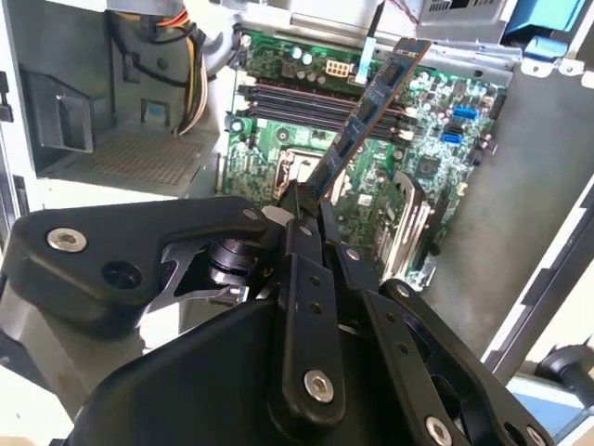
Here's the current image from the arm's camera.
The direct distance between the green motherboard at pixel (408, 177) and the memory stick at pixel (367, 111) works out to 18.1 cm.
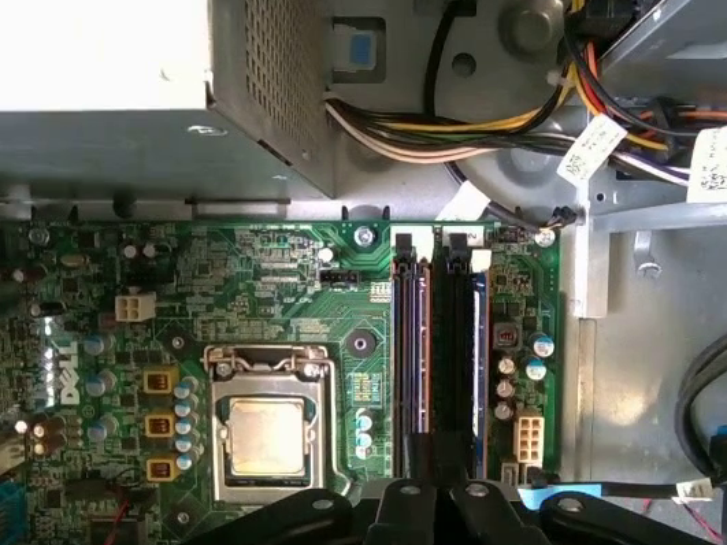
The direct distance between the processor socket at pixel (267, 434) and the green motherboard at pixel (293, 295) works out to 5.7 cm.
